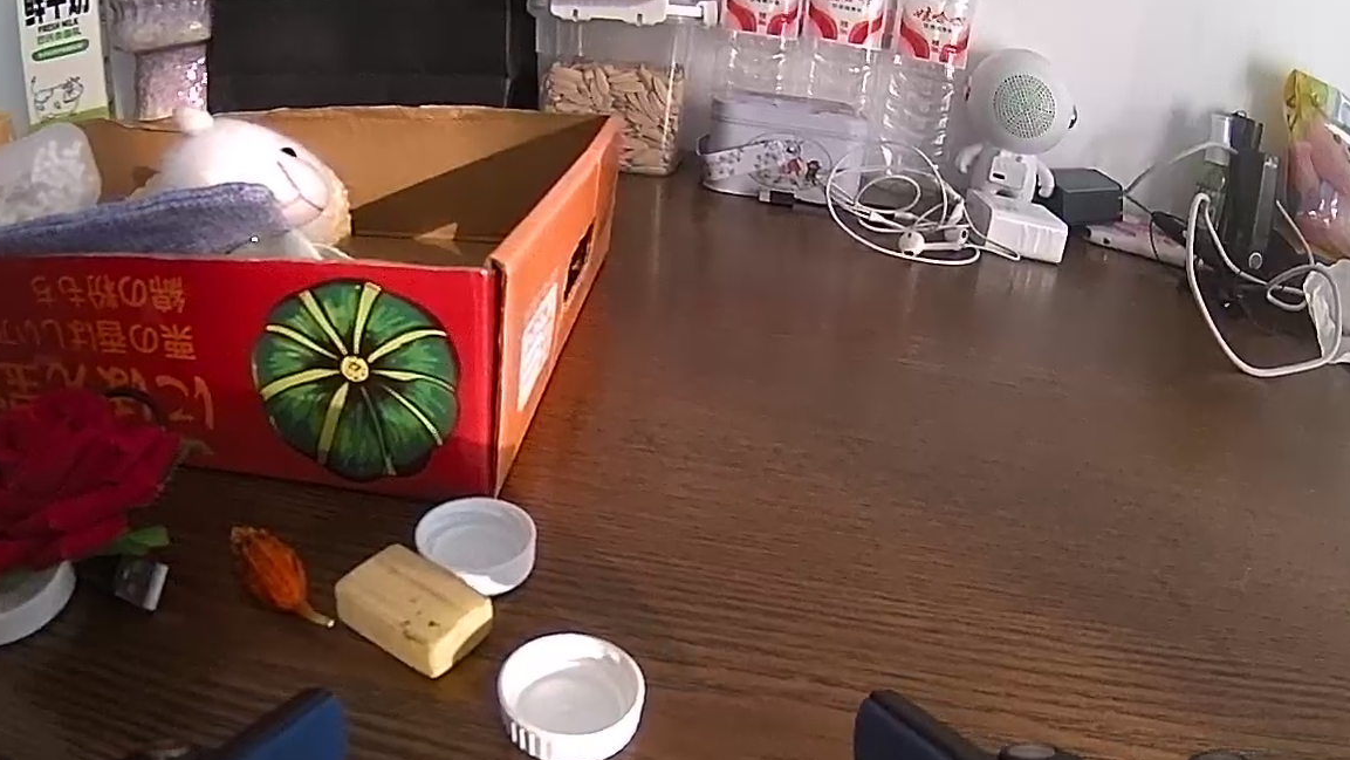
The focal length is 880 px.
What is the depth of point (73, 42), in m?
0.542
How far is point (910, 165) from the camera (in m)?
0.592
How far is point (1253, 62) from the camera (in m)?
0.498
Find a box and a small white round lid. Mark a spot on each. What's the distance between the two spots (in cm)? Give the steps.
Box: pixel (482, 212), depth ≈ 41.7 cm
Small white round lid: pixel (574, 693), depth ≈ 17.8 cm
Gap across the image ≈ 19.1 cm
Depth gap = 41.7 − 17.8 = 23.9 cm
Total distance = √(gap across the image² + depth gap²) = √(19.1² + 23.9²) = 30.6 cm
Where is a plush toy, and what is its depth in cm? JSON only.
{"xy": [216, 149], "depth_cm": 25.2}
